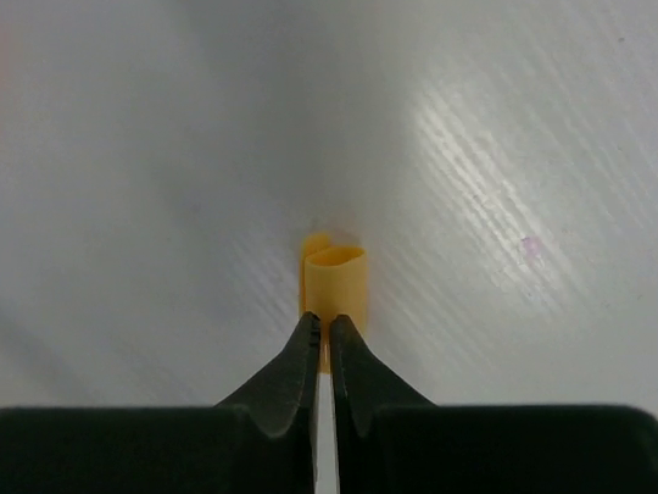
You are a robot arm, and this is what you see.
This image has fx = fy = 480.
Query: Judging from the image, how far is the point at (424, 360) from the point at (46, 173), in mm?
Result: Looks like 147 mm.
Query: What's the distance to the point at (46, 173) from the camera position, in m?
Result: Roughly 0.161 m.
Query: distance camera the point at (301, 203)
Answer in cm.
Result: 15.9 cm from the camera.
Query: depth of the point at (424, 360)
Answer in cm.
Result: Roughly 17.5 cm from the viewpoint.
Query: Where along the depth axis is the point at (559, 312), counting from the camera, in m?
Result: It's 0.165 m away.
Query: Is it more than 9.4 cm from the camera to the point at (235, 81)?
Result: yes
